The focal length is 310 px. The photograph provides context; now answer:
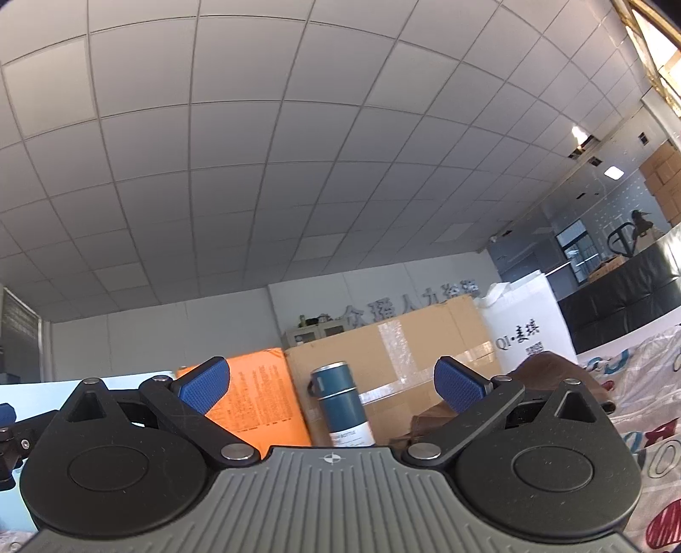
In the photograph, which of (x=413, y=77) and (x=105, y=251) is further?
(x=105, y=251)

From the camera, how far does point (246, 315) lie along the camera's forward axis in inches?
166.00

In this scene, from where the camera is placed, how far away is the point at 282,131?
2.075m

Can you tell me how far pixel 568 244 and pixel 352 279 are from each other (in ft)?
14.652

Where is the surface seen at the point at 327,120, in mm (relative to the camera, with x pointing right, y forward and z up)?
(-25, 2103, 1176)

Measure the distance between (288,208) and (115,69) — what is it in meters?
2.063

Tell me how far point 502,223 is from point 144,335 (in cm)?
582.1

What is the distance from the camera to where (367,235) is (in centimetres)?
399.5

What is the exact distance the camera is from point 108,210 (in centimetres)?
208.9

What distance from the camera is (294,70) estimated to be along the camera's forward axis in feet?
5.324

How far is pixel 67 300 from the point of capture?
2930 mm

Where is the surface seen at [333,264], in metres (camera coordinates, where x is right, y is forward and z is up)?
(0.035, 4.450, 0.248)

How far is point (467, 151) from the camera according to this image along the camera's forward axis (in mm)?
2867

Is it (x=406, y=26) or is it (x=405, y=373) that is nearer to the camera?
(x=405, y=373)

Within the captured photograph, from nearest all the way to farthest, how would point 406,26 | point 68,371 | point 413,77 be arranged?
point 406,26 < point 413,77 < point 68,371

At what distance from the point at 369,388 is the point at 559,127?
3.930 metres

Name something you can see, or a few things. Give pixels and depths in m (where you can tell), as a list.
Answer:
- white bag (523, 327): 0.625 m
- brown garment (549, 368): 0.275 m
- printed cloth (647, 425)

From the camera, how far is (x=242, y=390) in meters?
0.511
